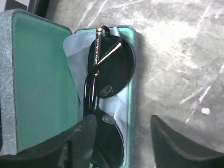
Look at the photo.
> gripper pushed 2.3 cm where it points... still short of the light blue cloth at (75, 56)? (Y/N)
Y.
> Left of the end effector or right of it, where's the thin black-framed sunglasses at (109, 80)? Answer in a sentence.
Relative to my fingers, the thin black-framed sunglasses at (109, 80) is on my left.
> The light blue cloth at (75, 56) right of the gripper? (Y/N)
N.
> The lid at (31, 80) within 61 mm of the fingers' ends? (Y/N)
N.
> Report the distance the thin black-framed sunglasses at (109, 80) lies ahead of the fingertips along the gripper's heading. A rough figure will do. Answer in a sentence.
The forward offset of the thin black-framed sunglasses at (109, 80) from the gripper's fingertips along the approach axis is 3 cm.
